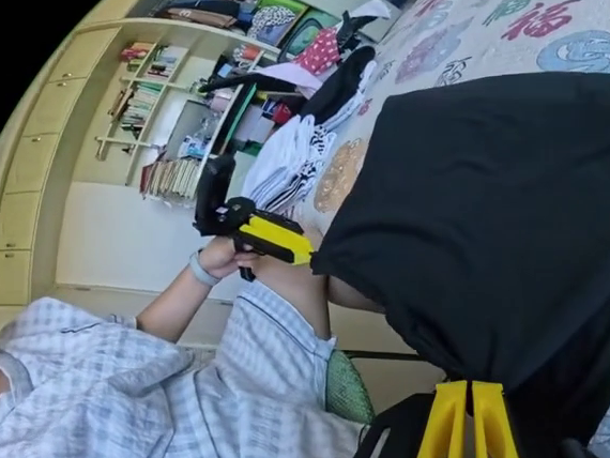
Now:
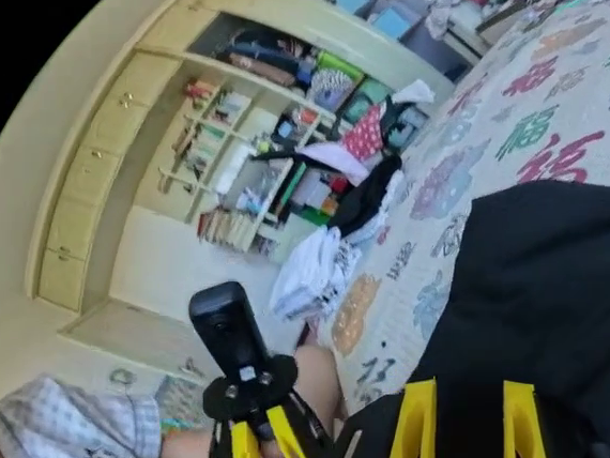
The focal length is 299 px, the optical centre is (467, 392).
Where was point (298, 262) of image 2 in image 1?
[271, 152]
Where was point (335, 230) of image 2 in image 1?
[309, 117]
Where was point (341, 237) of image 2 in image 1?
[316, 123]
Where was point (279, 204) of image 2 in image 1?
[223, 144]
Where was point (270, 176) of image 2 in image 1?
[212, 117]
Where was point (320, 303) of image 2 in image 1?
[298, 182]
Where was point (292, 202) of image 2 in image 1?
[235, 140]
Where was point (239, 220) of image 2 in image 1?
[183, 166]
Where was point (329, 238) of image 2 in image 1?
[303, 124]
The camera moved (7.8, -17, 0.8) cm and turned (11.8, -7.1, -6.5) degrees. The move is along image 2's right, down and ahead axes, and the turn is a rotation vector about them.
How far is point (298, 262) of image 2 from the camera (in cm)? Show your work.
In image 1: (271, 152)
Lens distortion: too large to triangulate
Depth: about 59.6 cm
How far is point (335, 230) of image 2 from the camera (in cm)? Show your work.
In image 1: (309, 117)
Lens distortion: too large to triangulate
Depth: about 58.9 cm
